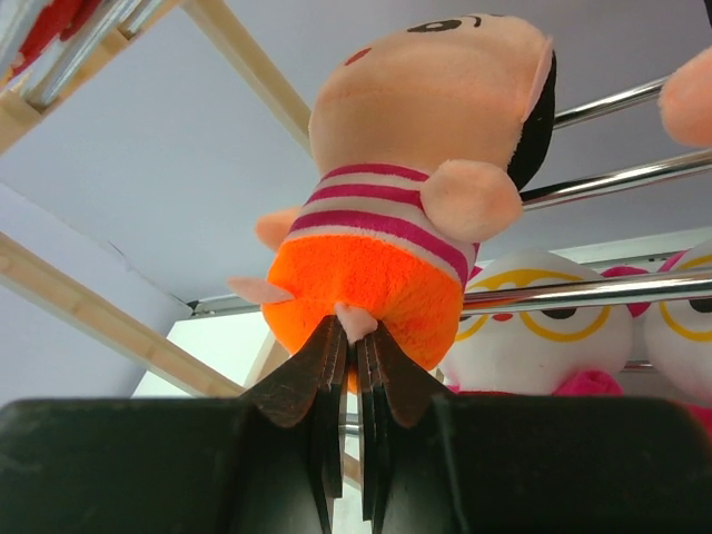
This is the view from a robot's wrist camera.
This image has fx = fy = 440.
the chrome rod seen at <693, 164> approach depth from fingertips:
5.4 cm.
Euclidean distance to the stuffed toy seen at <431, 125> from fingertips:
7.8 cm.
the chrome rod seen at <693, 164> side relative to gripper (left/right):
Right.
